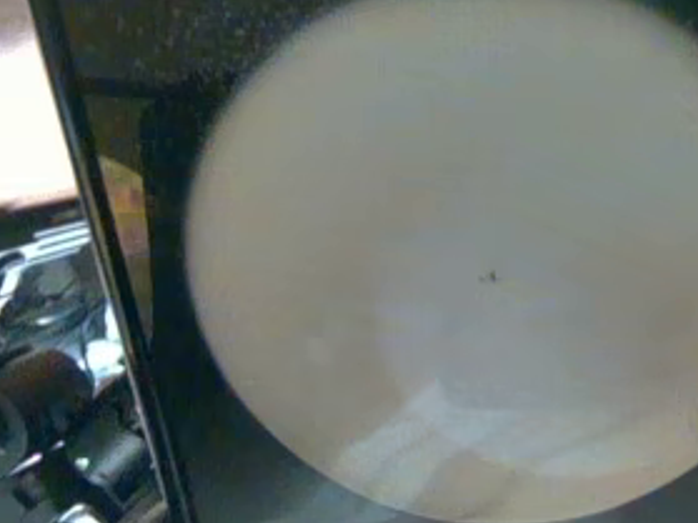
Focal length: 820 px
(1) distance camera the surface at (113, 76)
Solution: 2.8 in
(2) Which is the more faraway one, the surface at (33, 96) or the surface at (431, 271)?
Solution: The surface at (33, 96)
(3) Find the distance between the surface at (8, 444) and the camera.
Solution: 21.6 in
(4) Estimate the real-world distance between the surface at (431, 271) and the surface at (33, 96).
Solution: 19.7 in
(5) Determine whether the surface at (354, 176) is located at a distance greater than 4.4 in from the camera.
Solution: No
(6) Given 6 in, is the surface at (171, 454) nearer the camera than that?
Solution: Yes
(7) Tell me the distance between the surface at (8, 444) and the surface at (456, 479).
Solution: 20.6 in
